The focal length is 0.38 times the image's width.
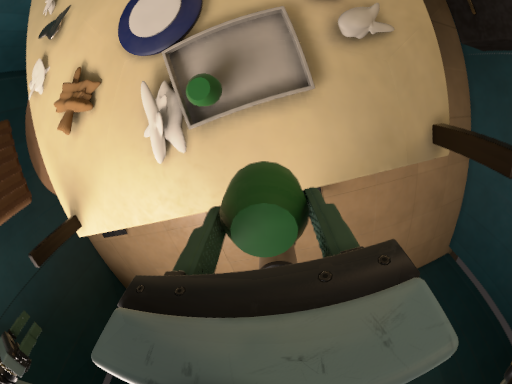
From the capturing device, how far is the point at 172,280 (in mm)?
66

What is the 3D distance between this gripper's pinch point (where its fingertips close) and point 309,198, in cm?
3.9

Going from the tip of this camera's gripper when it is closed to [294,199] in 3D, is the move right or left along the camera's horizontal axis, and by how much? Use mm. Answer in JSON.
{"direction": "right", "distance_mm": 18}

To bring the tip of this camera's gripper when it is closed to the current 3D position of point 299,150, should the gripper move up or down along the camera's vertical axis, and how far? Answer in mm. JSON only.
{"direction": "up", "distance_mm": 108}

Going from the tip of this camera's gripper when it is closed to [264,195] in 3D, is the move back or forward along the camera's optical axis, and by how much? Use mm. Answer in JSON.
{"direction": "back", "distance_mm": 35}

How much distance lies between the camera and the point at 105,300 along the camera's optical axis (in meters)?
1.683

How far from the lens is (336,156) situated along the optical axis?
431mm

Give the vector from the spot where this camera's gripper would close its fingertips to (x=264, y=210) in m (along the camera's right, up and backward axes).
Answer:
(-0.002, 0.002, 0.036)

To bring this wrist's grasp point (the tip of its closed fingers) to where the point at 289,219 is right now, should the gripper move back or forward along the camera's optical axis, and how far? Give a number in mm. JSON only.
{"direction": "back", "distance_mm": 34}

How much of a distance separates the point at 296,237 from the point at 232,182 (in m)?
0.061

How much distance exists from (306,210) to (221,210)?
0.060 metres

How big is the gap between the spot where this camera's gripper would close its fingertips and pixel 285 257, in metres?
0.510

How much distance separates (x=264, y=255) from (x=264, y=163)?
2.73 inches

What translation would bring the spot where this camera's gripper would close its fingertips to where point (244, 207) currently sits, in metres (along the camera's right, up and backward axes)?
(-0.014, 0.003, 0.036)

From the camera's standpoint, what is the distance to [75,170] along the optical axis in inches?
18.76

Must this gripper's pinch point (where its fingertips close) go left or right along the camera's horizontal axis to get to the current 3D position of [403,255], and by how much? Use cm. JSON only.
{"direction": "right", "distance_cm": 4.2}

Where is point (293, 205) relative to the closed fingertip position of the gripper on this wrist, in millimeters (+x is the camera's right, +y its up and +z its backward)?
(17, 4, 32)

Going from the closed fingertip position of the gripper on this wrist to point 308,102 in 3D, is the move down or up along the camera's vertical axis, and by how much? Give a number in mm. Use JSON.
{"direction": "up", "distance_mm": 209}

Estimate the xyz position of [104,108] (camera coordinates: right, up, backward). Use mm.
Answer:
(-426, 235, -393)

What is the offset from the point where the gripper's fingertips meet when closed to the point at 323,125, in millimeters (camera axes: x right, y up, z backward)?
(146, 163, -251)
